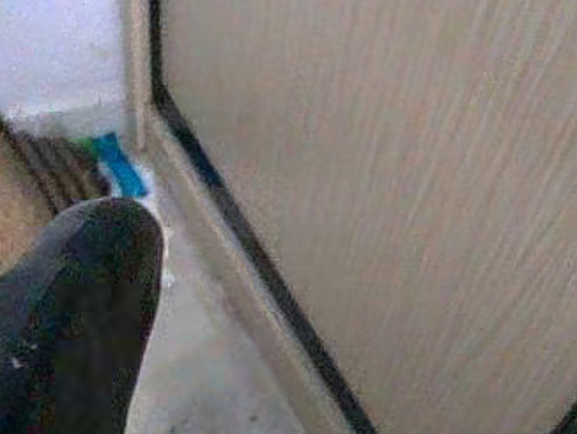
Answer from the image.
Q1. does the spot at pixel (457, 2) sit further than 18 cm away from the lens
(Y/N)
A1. Y

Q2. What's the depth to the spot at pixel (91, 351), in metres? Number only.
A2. 0.077

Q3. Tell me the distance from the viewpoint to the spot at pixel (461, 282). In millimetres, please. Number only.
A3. 522

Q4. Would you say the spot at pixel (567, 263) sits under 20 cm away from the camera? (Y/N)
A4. N

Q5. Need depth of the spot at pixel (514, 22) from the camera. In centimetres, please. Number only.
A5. 40.2

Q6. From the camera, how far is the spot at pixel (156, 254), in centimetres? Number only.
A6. 9.9

